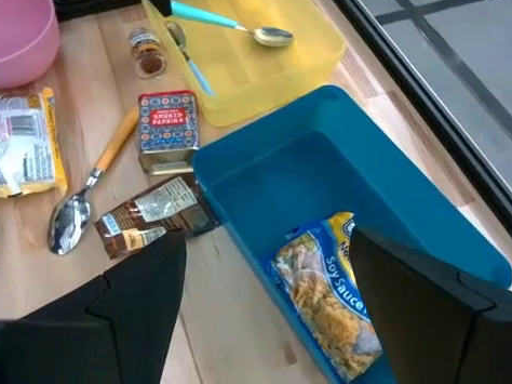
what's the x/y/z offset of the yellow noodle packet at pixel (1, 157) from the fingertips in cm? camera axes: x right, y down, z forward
(-25.3, -4.8, 24.1)
